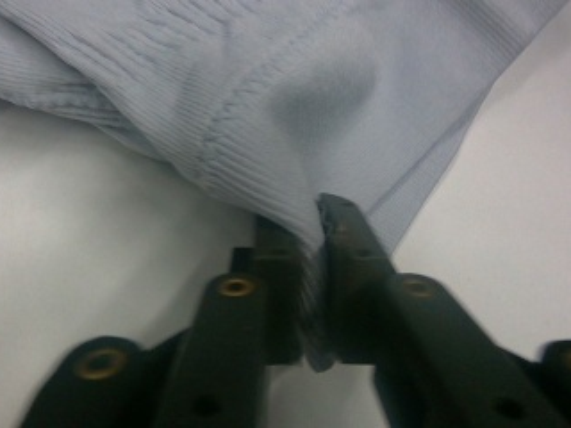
The distance between the lens and point (x=120, y=300) is 0.10 m.
From where the picture was taken, point (x=405, y=172) is about 0.11 m away.
When point (x=56, y=141) and point (x=370, y=245) are compared by camera distance, the farther is point (x=56, y=141).
From the camera's viewpoint, the closer of point (x=450, y=56) and point (x=50, y=65) is point (x=50, y=65).
Taking depth into account, point (x=56, y=141) and point (x=120, y=300) are 0.05 m apart.
